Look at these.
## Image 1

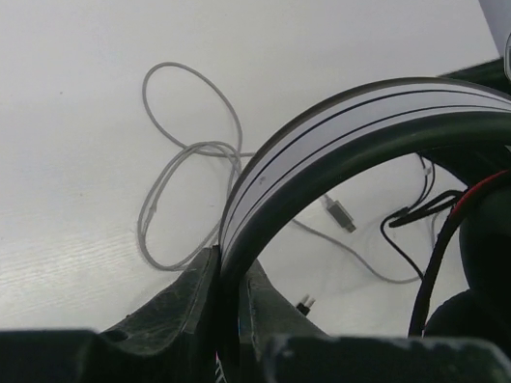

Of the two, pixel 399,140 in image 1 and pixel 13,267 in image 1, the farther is pixel 13,267 in image 1.
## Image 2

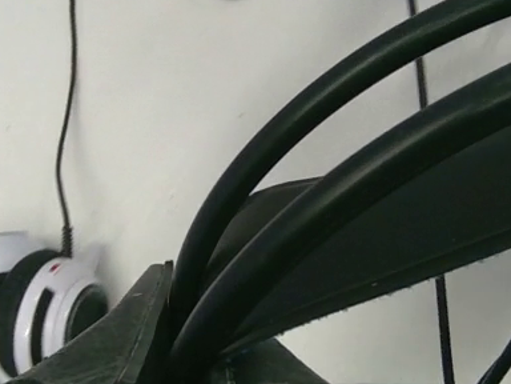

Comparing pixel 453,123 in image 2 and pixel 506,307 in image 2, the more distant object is pixel 506,307 in image 2.
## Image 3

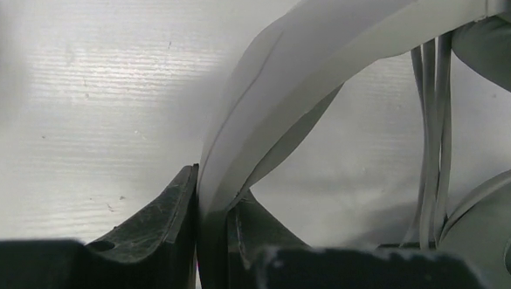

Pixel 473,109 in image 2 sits 8 centimetres from the camera.
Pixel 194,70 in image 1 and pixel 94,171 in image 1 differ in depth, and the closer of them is pixel 94,171 in image 1.
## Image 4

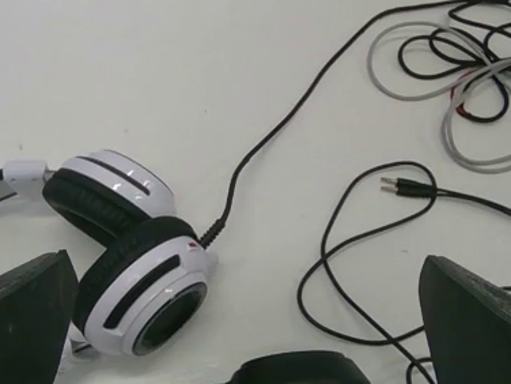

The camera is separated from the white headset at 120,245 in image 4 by 37 centimetres.
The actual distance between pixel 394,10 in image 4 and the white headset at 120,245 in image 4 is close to 43 centimetres.
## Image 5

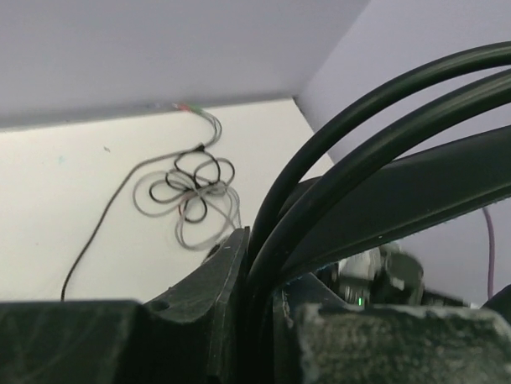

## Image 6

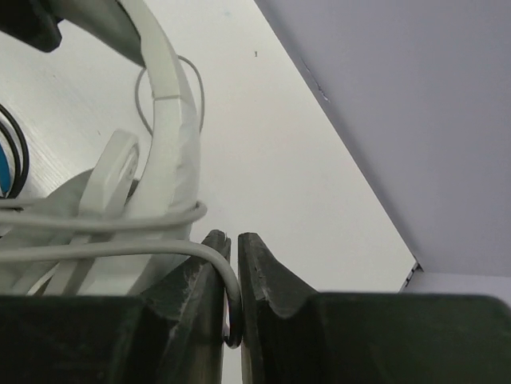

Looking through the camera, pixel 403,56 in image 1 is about 69 centimetres away.
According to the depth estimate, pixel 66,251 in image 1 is 45 centimetres from the camera.
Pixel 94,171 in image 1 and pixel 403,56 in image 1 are 51 centimetres apart.
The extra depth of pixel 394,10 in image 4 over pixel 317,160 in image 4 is 11 centimetres.
